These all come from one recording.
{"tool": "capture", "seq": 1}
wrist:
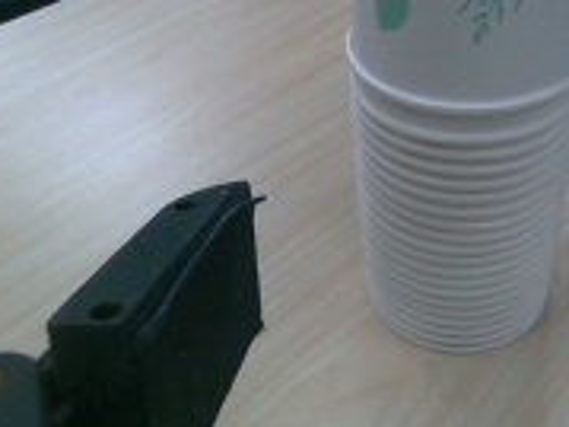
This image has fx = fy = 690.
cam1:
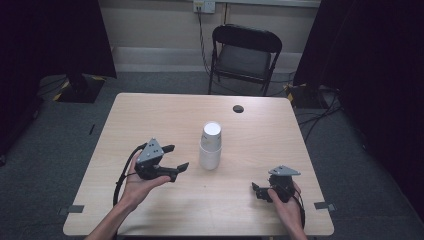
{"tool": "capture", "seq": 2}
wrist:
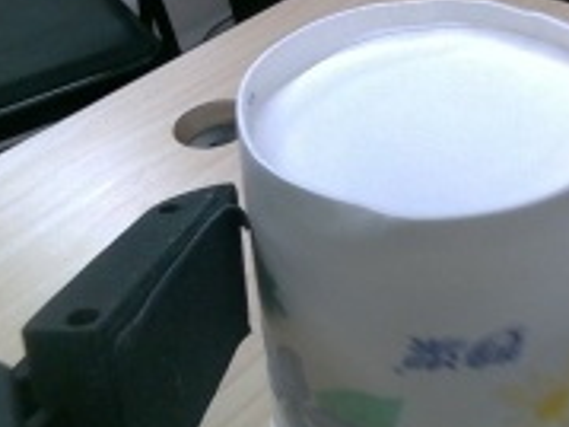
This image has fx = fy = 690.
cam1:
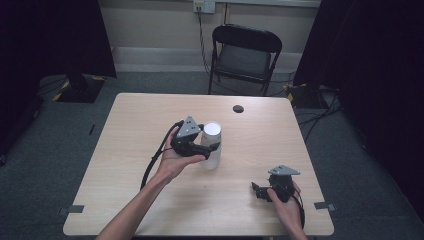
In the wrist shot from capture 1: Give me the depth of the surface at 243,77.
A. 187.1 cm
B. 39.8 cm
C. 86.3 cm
B
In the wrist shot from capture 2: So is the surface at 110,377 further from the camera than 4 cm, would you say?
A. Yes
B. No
A
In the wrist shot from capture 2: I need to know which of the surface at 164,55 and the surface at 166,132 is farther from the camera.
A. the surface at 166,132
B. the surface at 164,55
B
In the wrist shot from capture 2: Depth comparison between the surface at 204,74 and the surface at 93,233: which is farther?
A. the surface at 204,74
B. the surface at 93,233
A
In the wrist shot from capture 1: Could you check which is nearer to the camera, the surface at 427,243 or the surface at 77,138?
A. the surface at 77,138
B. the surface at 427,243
B
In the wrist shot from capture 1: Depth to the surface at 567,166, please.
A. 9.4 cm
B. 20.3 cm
B
